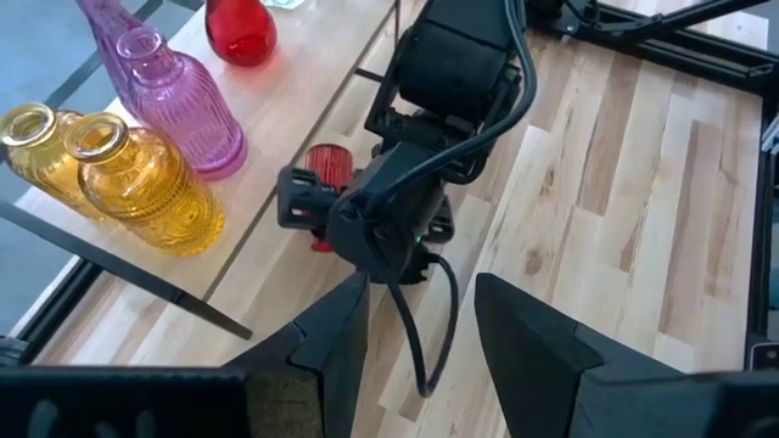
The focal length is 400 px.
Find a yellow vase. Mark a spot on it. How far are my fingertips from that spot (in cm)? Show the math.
Where the fingertips would meet: pixel (428, 291), depth ≈ 11.0 cm
Yellow vase: pixel (141, 186), depth ≈ 24.5 cm
Ahead = object depth - fingertip depth = 24.5 - 11.0 = 13.5 cm
Right of the fingertips ≈ -16.7 cm
Down from the fingertips ≈ -4.1 cm
Distance = sqrt(ahead^2 + right^2 + down^2) = sqrt(13.5^2 + (-16.7)^2 + (-4.1)^2) = 21.9 cm
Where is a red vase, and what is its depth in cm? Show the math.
Location: (239, 20)
Edge pixels: (207, 33), (275, 33)
Apparent size = 275 - 207 = 68 px
True size ≈ 6.5 cm
Depth = focal length * true size / apparent size = 400 * 6.5 / 68 = 38.2 cm
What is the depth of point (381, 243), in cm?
25.2
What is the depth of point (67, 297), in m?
0.436
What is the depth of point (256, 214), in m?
0.345
